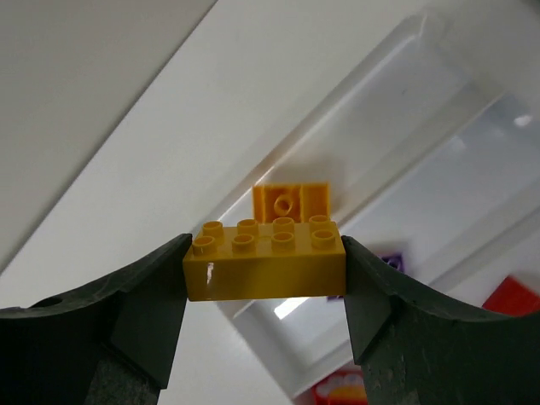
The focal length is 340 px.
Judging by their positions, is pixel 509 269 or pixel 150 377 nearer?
pixel 150 377

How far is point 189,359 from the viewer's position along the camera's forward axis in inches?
13.39

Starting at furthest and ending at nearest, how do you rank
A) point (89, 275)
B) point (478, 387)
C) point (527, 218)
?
point (89, 275) > point (527, 218) > point (478, 387)

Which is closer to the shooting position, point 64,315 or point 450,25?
point 64,315

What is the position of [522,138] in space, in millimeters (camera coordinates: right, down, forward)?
(177, -45, 228)

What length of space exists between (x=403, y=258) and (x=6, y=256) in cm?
44.5

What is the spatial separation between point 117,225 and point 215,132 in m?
0.150

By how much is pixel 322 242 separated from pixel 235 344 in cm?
23.6

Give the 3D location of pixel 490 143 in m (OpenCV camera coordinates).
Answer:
(0.159, -0.043, 0.235)

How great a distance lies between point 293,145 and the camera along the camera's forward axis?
0.285m

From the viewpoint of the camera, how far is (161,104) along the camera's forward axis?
32.7cm

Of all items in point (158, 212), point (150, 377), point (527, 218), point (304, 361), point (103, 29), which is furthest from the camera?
point (158, 212)

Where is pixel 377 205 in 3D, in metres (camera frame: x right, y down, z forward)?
(0.086, 0.003, 0.265)

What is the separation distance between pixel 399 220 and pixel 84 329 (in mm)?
238

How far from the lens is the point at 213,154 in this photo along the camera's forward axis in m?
0.312

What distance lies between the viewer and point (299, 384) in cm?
28.2

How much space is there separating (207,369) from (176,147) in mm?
222

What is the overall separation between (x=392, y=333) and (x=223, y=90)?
0.892 ft

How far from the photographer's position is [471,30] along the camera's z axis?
23.3 centimetres

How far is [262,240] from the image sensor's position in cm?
13.7

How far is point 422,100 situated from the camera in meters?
0.248

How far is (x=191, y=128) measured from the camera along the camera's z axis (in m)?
0.318

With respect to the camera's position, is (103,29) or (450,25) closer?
(450,25)
